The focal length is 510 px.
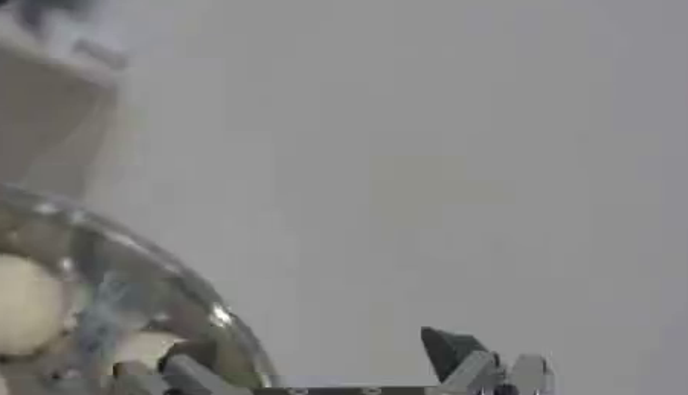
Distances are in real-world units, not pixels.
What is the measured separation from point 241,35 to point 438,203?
0.40 metres

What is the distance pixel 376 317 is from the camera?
0.55 meters

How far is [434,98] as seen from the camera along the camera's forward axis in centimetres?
56.7

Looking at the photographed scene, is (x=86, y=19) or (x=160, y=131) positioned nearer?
(x=160, y=131)

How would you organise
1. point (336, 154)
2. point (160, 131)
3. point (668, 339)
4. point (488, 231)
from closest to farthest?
point (668, 339), point (488, 231), point (336, 154), point (160, 131)

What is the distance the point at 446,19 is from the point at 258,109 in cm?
27.2

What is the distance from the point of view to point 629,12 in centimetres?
46.9

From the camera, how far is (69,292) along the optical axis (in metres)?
0.40

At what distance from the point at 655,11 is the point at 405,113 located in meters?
0.24

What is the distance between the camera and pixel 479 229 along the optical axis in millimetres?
506

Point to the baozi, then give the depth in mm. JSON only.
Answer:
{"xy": [2, 302], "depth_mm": 307}

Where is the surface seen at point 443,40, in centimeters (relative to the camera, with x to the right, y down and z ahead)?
(10.7, -17.1, 57.5)

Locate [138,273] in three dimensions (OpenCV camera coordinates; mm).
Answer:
(-176, 65, 415)

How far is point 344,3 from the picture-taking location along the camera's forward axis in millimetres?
661

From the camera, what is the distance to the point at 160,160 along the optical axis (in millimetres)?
789

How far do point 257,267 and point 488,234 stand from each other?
30.3 centimetres

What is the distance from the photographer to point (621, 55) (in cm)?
46.3

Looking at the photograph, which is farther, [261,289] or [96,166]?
[96,166]
